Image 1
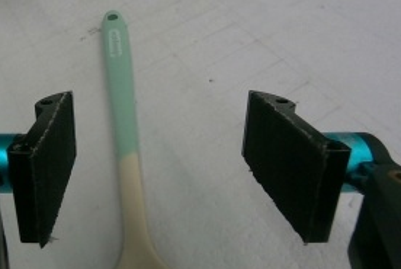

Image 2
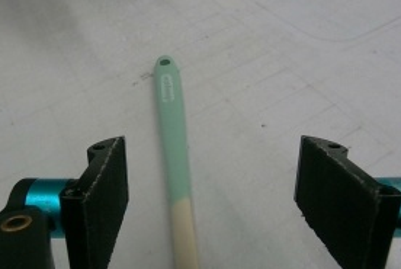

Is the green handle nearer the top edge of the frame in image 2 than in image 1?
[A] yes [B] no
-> [B] no
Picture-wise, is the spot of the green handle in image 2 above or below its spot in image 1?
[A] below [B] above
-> [A] below
